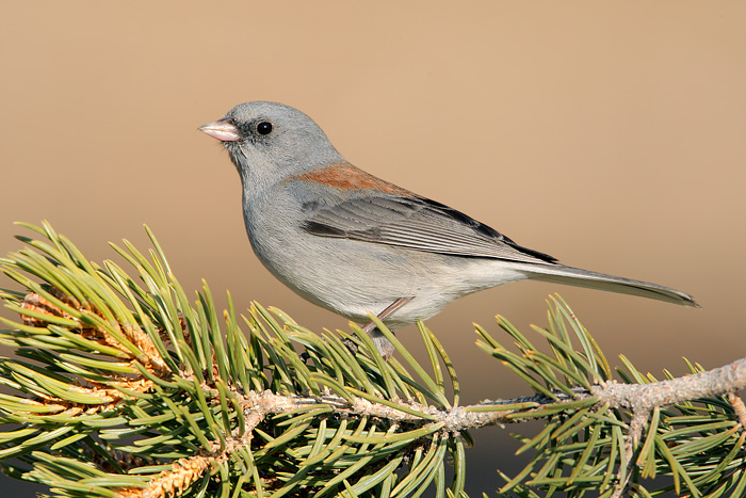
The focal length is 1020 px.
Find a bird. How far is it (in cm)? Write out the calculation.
Position in the image: (373, 229)
Endpoints: (203, 131), (697, 306)
Size in the image = sqrt((697 - 203)^2 + (306 - 131)^2) = 524 px
Physical size ≈ 14.5 cm
Distance from the camera = focal length * physical size / size in the image = 1020 * 14.5 / 524 = 28.2 cm
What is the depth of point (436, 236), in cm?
28.4
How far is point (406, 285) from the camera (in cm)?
27.4
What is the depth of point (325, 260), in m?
0.273
